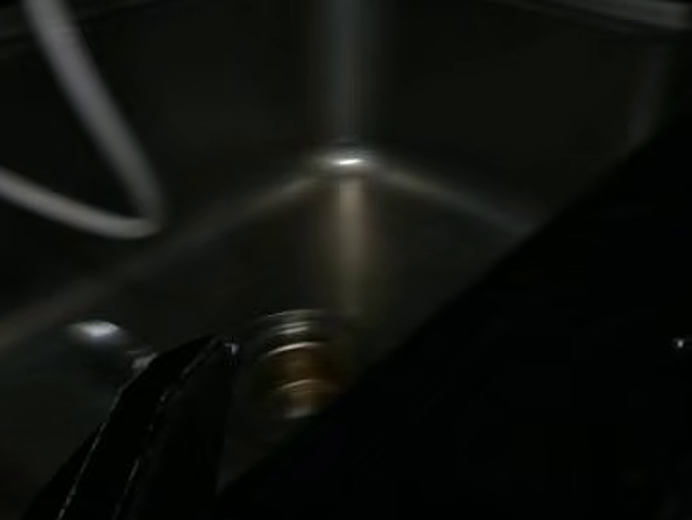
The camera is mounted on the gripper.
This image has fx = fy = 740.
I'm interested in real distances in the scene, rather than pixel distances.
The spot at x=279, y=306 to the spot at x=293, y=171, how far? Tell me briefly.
Just about 15.6 centimetres.
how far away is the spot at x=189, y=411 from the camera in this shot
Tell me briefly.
About 8.9 centimetres from the camera.
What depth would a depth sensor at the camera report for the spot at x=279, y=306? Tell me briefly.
Estimated at 59.3 centimetres.
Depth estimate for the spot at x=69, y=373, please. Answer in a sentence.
It's about 51.1 centimetres away.
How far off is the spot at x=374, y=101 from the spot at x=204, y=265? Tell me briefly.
Straight line: 21.5 centimetres.
